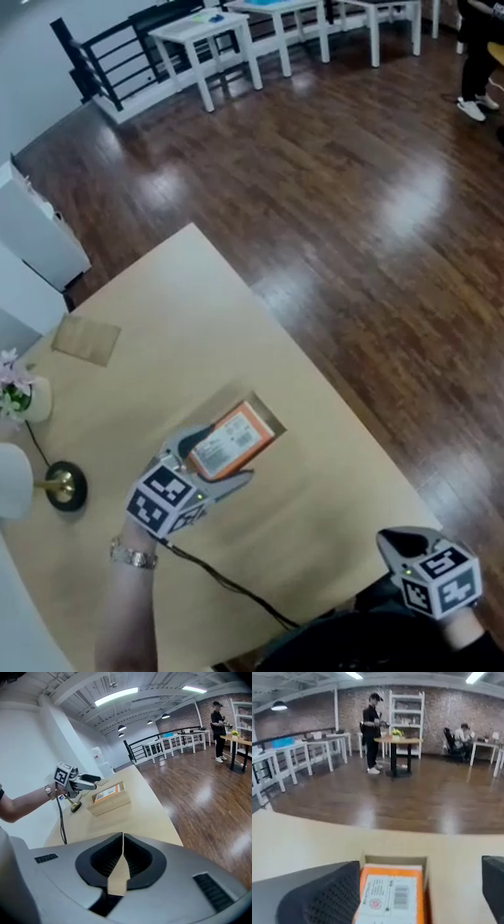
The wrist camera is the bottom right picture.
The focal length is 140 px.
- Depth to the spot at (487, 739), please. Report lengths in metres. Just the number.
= 3.02
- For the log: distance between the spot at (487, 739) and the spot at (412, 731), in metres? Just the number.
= 2.34
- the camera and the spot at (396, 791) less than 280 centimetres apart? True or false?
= true
